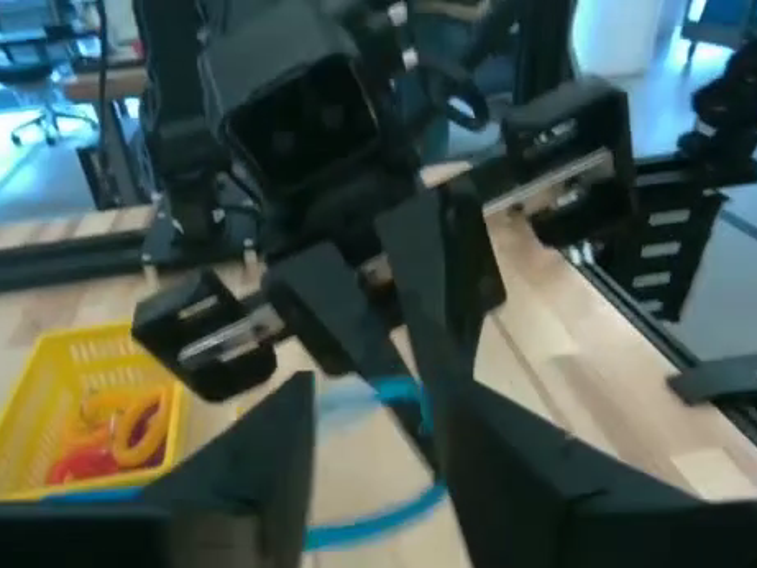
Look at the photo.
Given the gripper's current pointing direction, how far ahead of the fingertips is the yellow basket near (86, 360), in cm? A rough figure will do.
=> 26
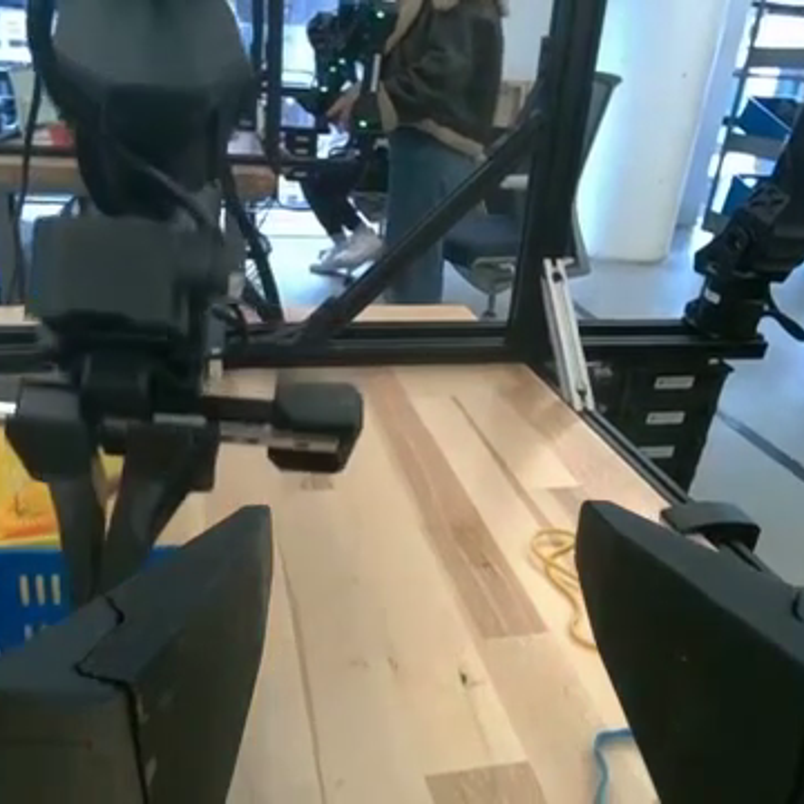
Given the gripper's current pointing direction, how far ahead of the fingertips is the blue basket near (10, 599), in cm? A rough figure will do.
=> 18
